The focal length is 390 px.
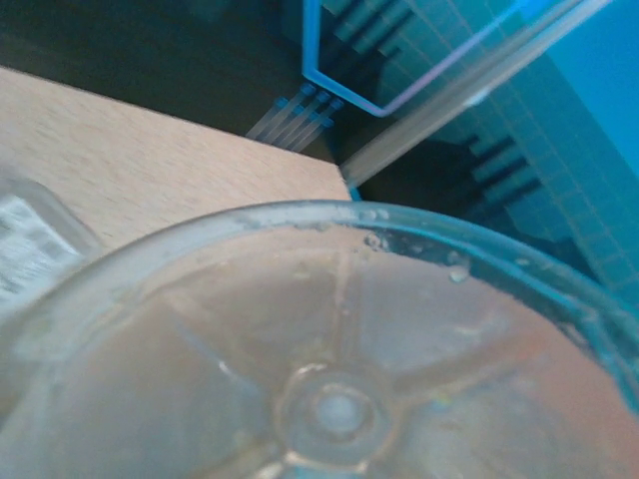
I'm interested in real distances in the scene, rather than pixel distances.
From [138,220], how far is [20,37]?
196 millimetres

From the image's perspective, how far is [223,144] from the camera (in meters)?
0.57

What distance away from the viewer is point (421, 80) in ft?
2.14

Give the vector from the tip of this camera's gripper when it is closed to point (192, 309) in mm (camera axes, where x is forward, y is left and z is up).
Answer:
(66, 53, 5)

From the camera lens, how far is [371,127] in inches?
28.66

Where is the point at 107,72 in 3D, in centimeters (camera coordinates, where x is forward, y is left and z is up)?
(42.3, 23.3, 18.3)

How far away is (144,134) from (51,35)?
12.9 centimetres

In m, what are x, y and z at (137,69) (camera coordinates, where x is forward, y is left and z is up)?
(0.434, 0.205, 0.191)

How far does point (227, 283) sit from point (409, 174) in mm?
658

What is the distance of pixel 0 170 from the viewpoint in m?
0.33

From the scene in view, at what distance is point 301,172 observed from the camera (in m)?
0.69

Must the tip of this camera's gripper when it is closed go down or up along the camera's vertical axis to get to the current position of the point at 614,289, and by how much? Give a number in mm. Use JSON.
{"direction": "down", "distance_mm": 41}

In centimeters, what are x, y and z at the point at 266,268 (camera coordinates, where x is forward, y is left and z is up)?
(17.5, 2.4, -1.3)

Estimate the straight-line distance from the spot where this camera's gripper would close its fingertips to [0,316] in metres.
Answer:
0.25

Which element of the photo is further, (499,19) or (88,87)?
(499,19)

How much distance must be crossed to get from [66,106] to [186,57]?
13.9 centimetres

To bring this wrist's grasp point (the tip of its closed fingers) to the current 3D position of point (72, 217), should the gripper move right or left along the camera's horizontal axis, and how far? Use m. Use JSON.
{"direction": "left", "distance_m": 0.194}

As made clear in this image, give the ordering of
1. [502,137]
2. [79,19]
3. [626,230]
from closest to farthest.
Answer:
[79,19], [626,230], [502,137]

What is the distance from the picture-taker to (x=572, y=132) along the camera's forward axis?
1.967 feet

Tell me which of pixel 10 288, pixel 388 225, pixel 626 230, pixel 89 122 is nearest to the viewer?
pixel 388 225

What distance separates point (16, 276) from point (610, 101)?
744 millimetres

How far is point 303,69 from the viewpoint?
0.53 meters

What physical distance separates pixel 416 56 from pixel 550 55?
225 millimetres

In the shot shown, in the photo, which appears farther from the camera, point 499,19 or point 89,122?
point 499,19

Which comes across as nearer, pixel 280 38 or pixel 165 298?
pixel 165 298

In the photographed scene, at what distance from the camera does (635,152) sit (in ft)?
1.81

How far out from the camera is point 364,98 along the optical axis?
0.64 metres
